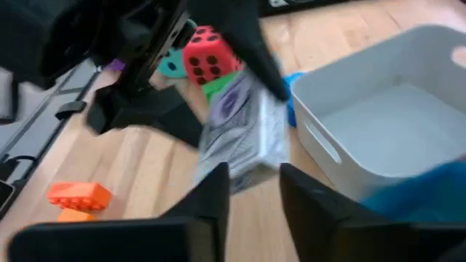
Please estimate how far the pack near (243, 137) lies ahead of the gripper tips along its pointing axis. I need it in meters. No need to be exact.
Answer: Around 0.02 m to go.
